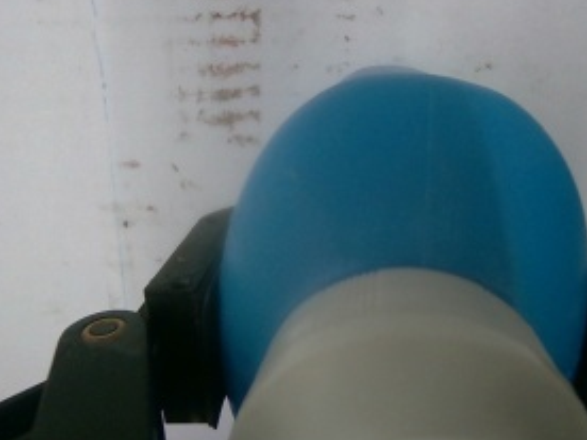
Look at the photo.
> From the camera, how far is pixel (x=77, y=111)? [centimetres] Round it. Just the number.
24
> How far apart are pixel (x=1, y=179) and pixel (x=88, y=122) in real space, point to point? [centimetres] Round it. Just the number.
6
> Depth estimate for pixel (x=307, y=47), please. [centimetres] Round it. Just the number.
21
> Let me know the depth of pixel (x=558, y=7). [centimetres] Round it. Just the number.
19
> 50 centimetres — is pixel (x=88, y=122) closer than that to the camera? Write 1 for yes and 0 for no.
1
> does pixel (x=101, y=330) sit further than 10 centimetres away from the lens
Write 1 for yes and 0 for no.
0
